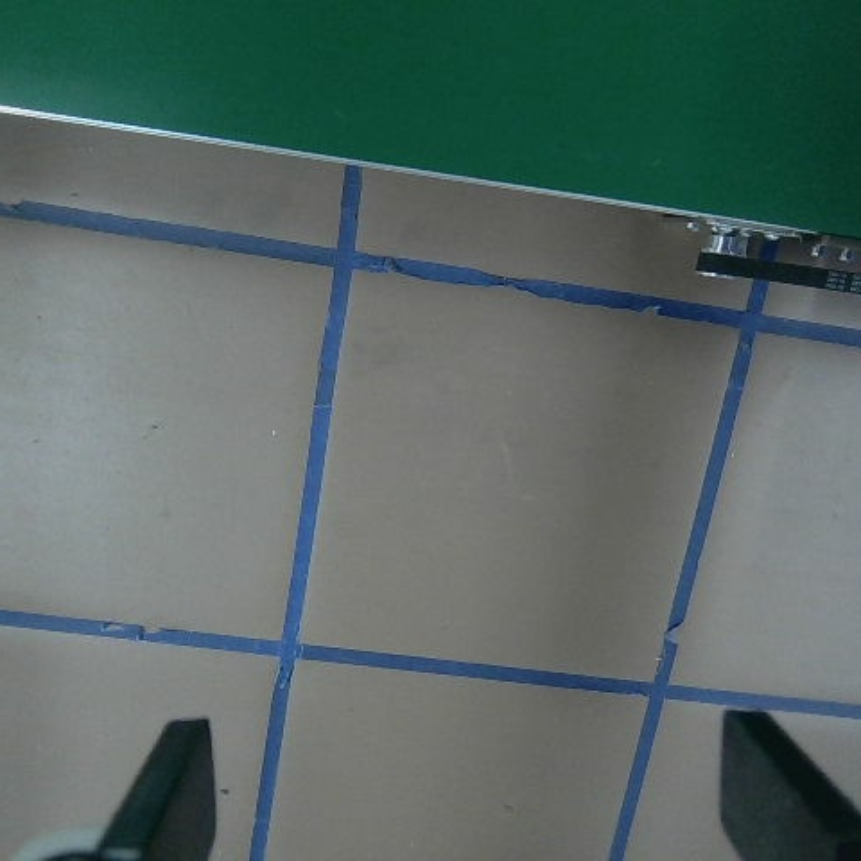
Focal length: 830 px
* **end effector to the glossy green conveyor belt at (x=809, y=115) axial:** 0.244 m
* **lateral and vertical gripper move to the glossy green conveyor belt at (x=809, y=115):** right by 0.179 m, up by 0.184 m
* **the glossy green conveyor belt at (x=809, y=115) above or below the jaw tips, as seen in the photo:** above
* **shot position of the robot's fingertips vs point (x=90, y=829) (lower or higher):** higher
